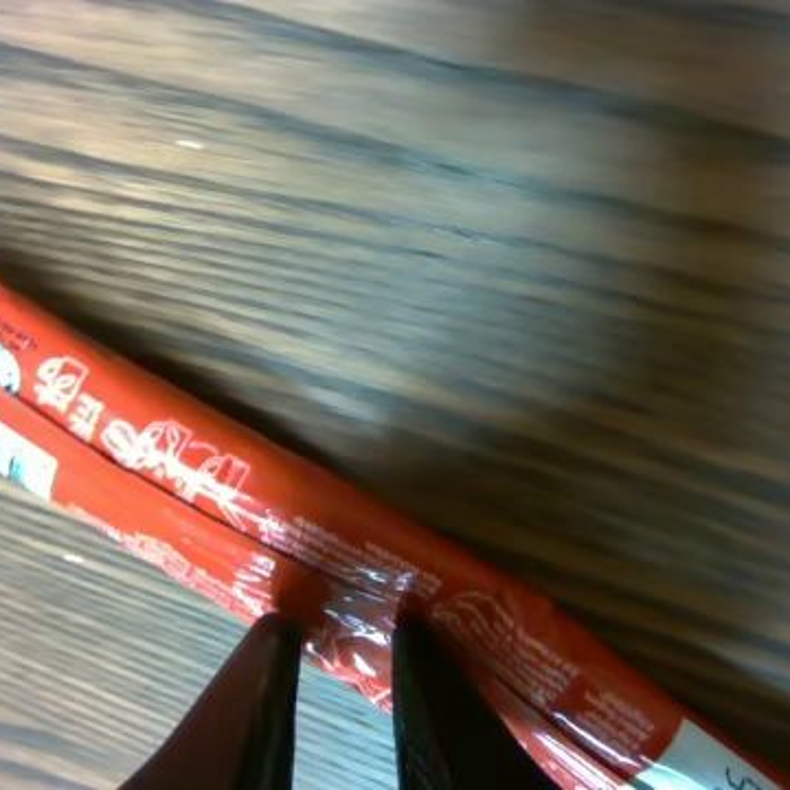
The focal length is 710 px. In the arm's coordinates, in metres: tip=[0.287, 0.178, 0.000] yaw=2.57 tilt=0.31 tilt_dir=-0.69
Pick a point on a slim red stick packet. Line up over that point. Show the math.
Slim red stick packet: pixel (216, 505)
Going straight down, the gripper lands at: (351, 644)
Error right in the image ≈ -0.020 m
Error up in the image ≈ 0.018 m
Image right, in the arm's axes = (cos(yaw), sin(yaw)) = (cos(2.57), sin(2.57)) = (-0.841, 0.541)
Image up, in the arm's axes = (-sin(yaw), cos(yaw)) = (-0.541, -0.841)
Move = error right × image right + error up × image up = -0.020 × (-0.841, 0.541) + 0.018 × (-0.541, -0.841) = (0.007, -0.026) m
Target = tip + move = (0.287, 0.178) + (0.007, -0.026) = (0.294, 0.152) m
Length of the move = √(0.007² + (-0.026)²) = 0.027 m
Lined up already (within 0.02 m)? 0.027 ≥ 0.02, so no
